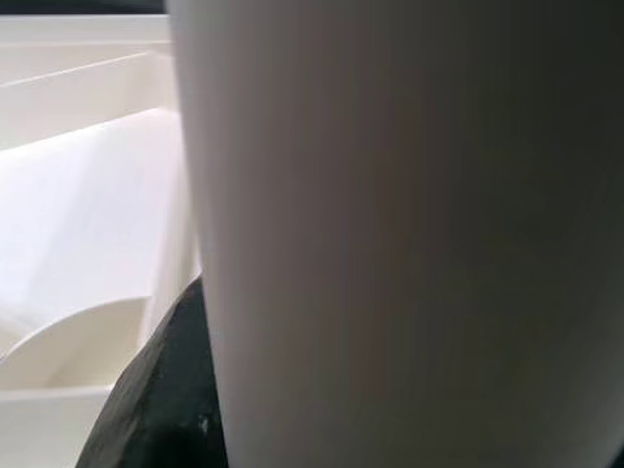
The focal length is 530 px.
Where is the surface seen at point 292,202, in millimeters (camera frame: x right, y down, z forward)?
(-2, -3, 50)

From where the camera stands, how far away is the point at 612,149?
0.043 metres

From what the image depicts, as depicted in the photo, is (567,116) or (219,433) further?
(219,433)

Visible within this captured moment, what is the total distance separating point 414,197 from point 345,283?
0.011 m

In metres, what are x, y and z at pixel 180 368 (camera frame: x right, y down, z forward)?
(-0.015, 0.016, 0.063)

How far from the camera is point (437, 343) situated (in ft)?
0.172

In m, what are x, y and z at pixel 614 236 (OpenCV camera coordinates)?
(0.027, 0.000, 0.047)

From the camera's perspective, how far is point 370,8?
0.040 meters

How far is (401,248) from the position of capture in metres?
0.048

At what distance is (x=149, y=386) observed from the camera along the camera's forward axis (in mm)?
61

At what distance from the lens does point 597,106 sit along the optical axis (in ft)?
0.135

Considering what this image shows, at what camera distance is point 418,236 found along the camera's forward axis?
0.047 metres

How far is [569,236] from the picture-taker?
4.6cm

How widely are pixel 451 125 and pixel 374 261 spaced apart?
1.4 centimetres

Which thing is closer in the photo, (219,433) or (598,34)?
(598,34)

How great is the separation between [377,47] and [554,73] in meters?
0.014

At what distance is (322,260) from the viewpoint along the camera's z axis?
0.169ft
